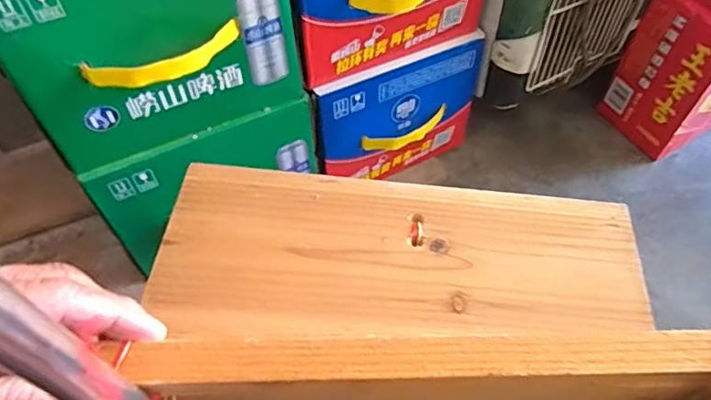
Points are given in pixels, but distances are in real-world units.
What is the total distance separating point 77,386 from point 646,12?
71.4cm

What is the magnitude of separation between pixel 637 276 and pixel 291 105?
33.5cm

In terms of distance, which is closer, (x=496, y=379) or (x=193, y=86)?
(x=496, y=379)

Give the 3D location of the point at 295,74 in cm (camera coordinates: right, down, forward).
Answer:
(-5.3, -11.3, 50.2)

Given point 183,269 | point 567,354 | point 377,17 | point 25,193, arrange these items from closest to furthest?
1. point 567,354
2. point 183,269
3. point 377,17
4. point 25,193

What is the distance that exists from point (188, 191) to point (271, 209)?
65 mm

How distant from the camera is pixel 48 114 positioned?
413mm

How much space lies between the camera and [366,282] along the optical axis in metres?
0.383

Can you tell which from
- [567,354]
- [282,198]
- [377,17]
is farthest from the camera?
[377,17]

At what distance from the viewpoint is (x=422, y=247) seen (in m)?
0.397

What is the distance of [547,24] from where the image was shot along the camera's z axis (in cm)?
56.0

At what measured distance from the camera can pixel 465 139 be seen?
0.727 m

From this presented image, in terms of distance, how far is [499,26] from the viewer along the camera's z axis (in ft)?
1.865

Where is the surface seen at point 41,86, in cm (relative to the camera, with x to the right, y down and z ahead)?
(-21.0, -7.6, 39.5)

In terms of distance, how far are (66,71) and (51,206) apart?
32.7 cm

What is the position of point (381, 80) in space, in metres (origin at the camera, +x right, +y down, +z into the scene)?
(0.028, -0.120, 0.553)

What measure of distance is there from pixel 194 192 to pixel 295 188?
0.075 m

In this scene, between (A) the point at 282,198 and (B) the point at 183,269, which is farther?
(A) the point at 282,198

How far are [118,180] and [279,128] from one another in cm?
14.6

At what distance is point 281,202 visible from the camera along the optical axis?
16.65 inches

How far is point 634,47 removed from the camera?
2.206 ft

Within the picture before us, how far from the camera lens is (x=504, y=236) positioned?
0.401m

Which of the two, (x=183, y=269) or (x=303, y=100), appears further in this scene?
(x=303, y=100)
